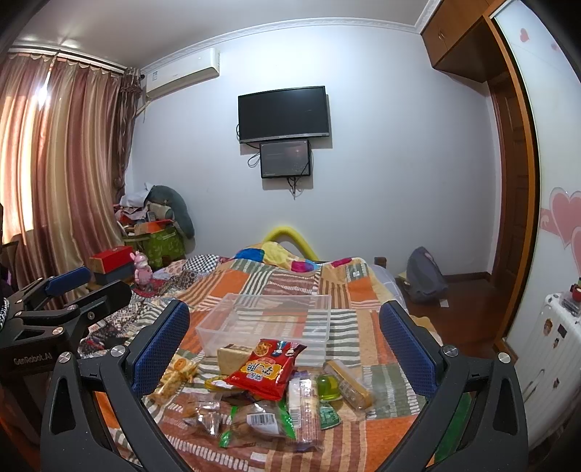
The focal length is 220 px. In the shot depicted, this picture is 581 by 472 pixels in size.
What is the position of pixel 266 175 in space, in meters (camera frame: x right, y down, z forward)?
(-0.138, -0.515, 1.709)

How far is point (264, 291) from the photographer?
0.806m

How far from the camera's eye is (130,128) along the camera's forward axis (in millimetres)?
1774

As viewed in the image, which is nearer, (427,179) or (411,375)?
(411,375)

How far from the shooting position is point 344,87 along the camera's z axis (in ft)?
4.839

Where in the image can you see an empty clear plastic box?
(268, 323)

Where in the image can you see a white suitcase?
[544,363]

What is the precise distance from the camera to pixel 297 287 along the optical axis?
831 millimetres

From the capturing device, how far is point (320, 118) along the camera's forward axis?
1.527m

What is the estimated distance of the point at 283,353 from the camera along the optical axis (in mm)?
310

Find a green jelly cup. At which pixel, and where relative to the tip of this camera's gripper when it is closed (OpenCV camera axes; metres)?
(327, 387), offset (0.063, 0.179, 0.148)

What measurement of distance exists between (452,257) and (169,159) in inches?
112.41

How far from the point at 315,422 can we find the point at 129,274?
4.438ft

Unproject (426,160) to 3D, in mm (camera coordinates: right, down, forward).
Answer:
(1181, -672, 1504)

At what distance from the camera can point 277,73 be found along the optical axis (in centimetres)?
152.9

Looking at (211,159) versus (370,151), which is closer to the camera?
(370,151)

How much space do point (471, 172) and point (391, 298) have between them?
1.712 m

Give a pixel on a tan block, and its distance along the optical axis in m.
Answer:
[232, 358], 0.339 m

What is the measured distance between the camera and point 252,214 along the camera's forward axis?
1885mm

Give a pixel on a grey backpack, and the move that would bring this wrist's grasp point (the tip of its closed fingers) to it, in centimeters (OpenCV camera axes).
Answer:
[422,274], offset (107.1, 22.1, 135.7)

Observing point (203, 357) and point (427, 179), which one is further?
point (427, 179)

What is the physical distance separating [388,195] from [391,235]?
334 millimetres

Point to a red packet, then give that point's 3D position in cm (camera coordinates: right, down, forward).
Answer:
(265, 369), at (-2.7, 18.3, 28.4)
